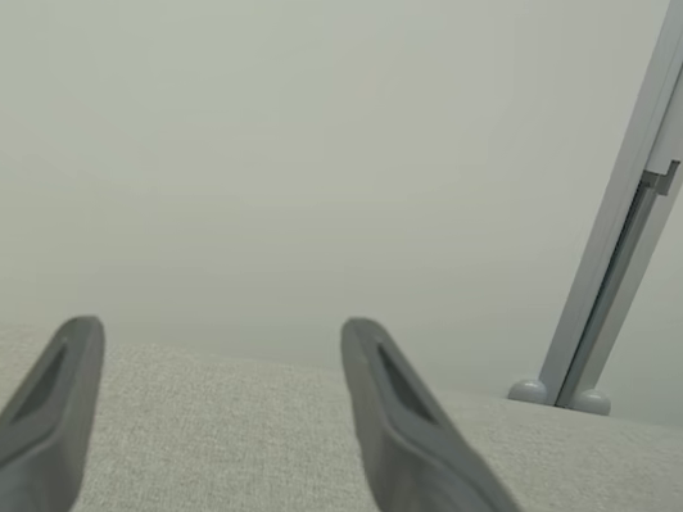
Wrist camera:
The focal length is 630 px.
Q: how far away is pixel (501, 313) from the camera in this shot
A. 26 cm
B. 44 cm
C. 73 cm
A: C.
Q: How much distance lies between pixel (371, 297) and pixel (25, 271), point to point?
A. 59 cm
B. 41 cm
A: B.
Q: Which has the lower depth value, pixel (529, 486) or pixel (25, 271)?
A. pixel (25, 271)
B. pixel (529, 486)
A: B.
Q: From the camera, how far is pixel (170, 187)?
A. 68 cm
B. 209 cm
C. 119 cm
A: A.
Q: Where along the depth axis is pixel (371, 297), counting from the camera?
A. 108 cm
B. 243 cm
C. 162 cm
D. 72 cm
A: D.
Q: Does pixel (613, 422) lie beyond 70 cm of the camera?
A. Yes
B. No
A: B.
